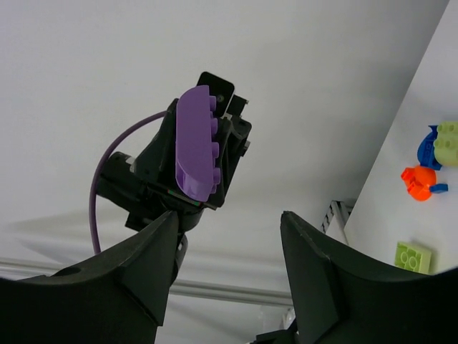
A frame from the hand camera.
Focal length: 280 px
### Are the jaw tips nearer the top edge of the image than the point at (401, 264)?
yes

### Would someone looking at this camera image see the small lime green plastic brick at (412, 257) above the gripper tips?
no

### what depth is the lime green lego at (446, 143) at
28.7 cm

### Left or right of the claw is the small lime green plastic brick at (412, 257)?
right

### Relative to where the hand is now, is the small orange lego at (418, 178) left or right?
right

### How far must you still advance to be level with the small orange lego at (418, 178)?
13.4 cm

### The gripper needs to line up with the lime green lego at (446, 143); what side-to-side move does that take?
right 22.2 cm

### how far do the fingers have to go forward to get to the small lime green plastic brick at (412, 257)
5.5 cm

